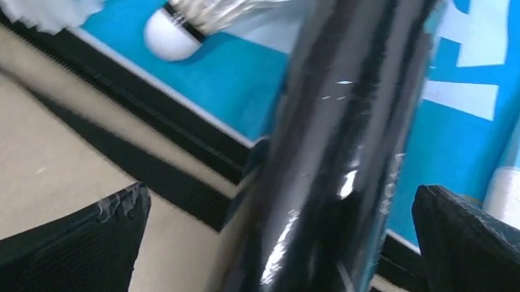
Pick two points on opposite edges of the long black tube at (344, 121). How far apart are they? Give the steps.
Actual span ≈ 5.5 cm
Opposite edges: (279, 98), (404, 143)
Span in pixels = sqrt((404 - 279)^2 + (143 - 98)^2) = 133 px
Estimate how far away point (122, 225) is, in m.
0.13
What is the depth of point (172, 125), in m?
0.22
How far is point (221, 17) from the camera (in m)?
0.21
